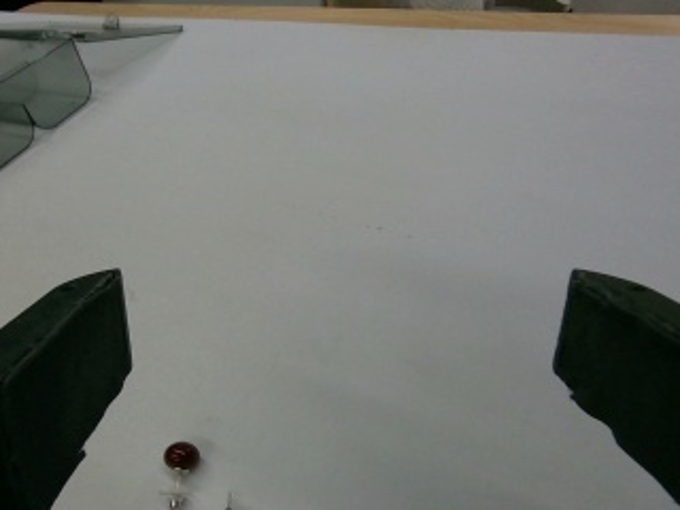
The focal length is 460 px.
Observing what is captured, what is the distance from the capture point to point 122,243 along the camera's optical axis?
0.228m

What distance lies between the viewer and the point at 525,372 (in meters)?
0.169

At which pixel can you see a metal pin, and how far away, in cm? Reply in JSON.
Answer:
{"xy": [181, 455], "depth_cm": 14.8}

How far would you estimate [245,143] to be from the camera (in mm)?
285

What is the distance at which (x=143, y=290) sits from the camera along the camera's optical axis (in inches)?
8.11

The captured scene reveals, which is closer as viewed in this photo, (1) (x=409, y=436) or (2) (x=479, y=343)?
(1) (x=409, y=436)

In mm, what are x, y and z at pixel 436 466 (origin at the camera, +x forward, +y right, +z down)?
(148, 30, 67)

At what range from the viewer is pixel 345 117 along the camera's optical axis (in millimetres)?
297

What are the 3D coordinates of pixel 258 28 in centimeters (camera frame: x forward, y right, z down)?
(41.9, -7.6, -20.9)

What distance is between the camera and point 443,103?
0.983ft

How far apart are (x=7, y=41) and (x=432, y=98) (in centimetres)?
32.9

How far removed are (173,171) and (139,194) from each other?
2.6 cm

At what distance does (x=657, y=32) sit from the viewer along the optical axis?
0.383 meters

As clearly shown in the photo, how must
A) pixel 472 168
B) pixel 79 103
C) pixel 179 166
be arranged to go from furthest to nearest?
pixel 79 103, pixel 179 166, pixel 472 168

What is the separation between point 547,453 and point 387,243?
0.342 ft

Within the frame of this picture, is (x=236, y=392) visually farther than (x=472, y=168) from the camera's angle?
No

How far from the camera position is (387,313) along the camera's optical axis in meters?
0.190

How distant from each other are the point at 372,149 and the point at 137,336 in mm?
163
